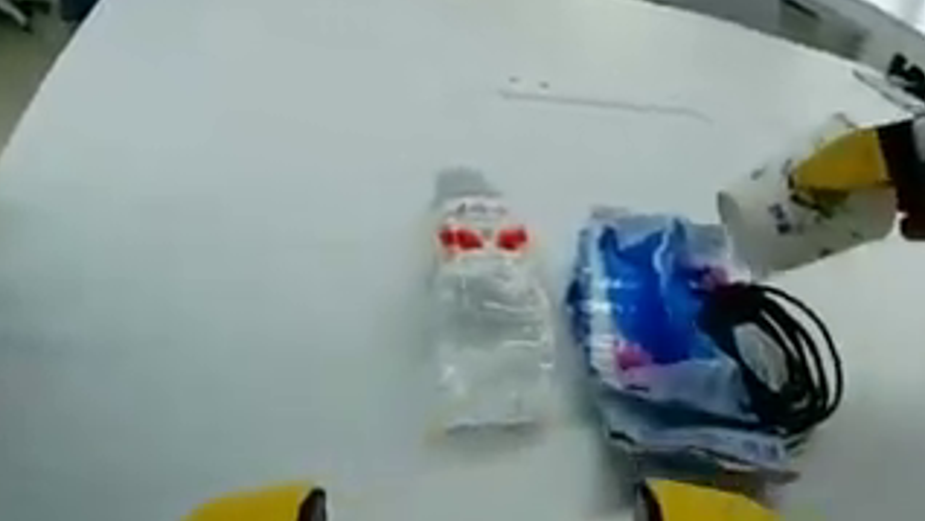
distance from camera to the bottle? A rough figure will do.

Roughly 30 centimeters.

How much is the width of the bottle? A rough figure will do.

Roughly 5 centimeters.

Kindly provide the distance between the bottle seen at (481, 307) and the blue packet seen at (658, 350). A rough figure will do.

Roughly 10 centimeters.

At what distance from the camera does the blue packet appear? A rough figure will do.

Roughly 31 centimeters.

